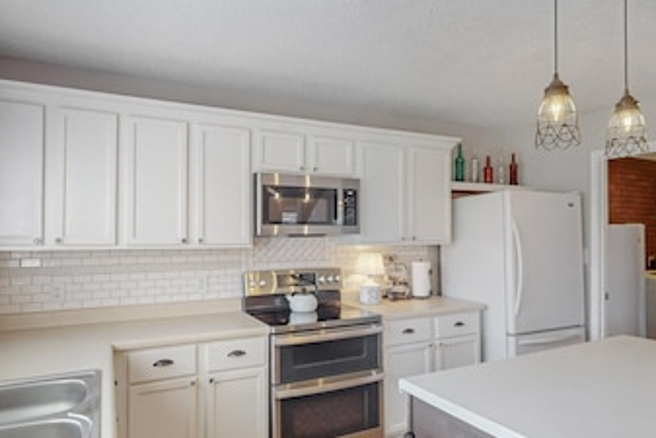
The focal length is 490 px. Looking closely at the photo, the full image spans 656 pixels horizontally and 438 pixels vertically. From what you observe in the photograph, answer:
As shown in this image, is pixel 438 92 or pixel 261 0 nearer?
pixel 261 0

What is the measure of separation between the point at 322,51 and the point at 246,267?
1.50 m

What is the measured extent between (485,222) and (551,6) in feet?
5.74

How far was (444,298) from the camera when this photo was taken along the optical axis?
3.87 meters

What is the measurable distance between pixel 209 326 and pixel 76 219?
0.91m

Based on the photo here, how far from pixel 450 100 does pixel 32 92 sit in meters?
2.65

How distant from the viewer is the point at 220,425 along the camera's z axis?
105 inches

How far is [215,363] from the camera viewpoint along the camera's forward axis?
2.65 m

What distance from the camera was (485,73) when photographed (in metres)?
3.03

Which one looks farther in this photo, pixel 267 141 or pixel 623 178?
pixel 623 178

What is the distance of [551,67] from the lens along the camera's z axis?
290cm

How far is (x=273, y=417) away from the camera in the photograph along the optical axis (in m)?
2.77

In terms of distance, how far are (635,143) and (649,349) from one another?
0.87 m

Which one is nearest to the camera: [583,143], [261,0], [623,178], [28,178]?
[261,0]

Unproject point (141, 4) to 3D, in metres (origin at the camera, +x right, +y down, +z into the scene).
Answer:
(-0.80, -0.92, 2.19)

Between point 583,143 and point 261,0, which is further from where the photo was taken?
point 583,143

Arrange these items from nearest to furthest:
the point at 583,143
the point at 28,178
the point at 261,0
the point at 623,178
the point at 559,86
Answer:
the point at 559,86 → the point at 261,0 → the point at 28,178 → the point at 583,143 → the point at 623,178

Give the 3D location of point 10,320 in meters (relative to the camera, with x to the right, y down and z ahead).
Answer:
(-1.73, 0.56, 2.75)

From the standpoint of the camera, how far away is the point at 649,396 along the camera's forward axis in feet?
4.78

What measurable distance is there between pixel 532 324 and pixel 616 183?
2.46 m

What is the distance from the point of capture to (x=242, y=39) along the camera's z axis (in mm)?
2548

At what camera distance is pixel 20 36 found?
2.55m

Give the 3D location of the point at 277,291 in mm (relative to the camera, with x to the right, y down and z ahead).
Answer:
(-337, 491, 3347)
